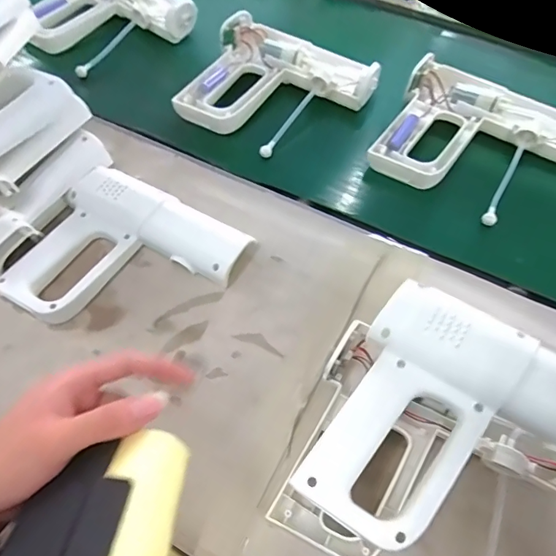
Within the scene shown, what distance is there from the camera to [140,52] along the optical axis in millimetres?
667

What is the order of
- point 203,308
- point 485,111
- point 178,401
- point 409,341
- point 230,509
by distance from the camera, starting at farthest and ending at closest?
point 485,111 > point 203,308 > point 178,401 > point 230,509 > point 409,341

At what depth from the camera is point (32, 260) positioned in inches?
18.76

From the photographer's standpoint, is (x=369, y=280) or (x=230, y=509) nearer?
(x=230, y=509)

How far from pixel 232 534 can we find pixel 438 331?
0.23 m

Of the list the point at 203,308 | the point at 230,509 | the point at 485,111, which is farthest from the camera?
the point at 485,111

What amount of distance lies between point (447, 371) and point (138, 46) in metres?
0.61

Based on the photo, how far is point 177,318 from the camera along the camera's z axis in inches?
18.39

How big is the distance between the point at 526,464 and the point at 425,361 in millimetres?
123

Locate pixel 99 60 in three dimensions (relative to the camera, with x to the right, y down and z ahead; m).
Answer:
(-0.254, -0.308, 0.665)

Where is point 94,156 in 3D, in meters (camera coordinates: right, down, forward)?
(-0.203, -0.134, 0.515)

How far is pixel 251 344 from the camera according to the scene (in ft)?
1.48

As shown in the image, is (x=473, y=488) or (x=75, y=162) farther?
(x=75, y=162)

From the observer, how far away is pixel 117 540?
242 millimetres

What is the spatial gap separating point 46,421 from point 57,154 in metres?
0.32

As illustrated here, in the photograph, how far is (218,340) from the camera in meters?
0.45

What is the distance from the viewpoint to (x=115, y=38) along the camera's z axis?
67.9 centimetres

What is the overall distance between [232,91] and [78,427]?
0.47 m

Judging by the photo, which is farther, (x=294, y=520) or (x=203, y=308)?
(x=203, y=308)

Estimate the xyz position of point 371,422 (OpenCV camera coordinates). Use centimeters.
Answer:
(6.6, 10.2, 32.9)

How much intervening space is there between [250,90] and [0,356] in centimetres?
42.1

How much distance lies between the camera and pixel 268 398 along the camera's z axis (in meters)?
0.43

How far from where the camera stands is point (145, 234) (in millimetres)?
492
